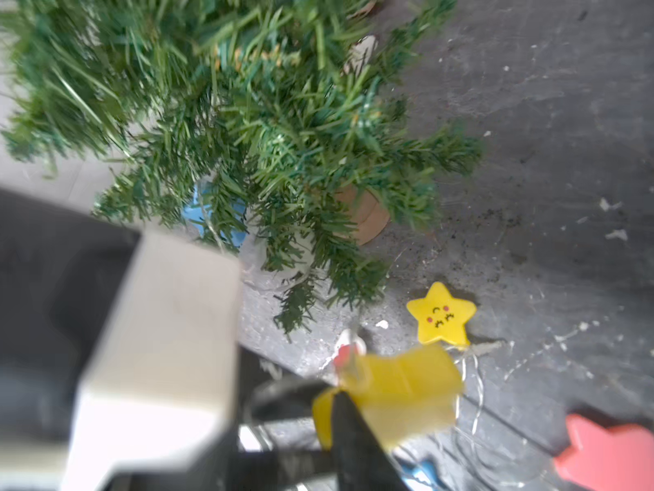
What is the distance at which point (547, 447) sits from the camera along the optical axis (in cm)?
23.9

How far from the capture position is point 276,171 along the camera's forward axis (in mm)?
148

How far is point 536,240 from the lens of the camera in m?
0.27

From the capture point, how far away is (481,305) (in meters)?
0.28

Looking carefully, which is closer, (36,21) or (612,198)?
(36,21)

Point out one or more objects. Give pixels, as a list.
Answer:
- blue star (198, 215)

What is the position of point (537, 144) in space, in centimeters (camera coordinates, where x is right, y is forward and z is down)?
(19.6, 29.0, -8.9)

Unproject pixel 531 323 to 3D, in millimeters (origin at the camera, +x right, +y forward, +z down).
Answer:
(172, 261, 62)

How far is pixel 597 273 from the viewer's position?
0.822ft

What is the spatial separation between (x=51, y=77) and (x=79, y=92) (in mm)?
10

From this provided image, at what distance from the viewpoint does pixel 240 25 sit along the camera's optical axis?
11.2 cm

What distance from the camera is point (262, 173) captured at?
15.0 centimetres

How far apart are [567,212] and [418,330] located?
158 mm

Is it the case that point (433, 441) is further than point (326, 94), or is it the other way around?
point (433, 441)

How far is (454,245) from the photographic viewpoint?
30.1 cm

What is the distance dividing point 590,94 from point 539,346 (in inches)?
8.42

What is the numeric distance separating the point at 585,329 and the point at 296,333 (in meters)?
0.27

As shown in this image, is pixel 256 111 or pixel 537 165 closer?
pixel 256 111
